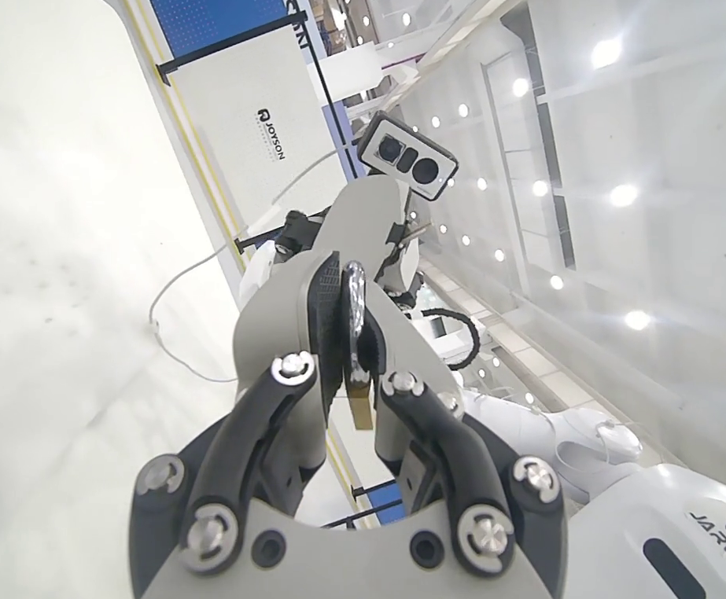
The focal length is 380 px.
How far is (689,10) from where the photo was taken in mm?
4467

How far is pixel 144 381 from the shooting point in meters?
0.339

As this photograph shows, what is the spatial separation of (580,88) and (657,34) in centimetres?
134.4

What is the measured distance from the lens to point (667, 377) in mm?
6511

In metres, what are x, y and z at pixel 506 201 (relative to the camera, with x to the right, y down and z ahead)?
(3.136, -2.145, 8.211)

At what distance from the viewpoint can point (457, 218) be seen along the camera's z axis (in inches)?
370.62

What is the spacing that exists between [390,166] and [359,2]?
11340 mm

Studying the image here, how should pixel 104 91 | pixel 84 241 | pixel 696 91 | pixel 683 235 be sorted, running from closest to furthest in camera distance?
pixel 84 241 → pixel 104 91 → pixel 696 91 → pixel 683 235

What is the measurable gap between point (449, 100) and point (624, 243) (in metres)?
5.013

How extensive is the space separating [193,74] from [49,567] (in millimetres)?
3270

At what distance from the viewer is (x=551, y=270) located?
26.077 ft

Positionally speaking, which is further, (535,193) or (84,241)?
(535,193)

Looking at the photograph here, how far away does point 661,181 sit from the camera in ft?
18.277

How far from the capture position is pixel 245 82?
2733 millimetres

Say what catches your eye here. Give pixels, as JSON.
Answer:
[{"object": "silver shackle", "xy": [355, 314]}]

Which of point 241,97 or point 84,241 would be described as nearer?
point 84,241

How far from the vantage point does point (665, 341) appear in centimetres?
630.1

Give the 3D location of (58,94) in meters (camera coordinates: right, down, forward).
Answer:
(-0.284, -0.191, 0.322)
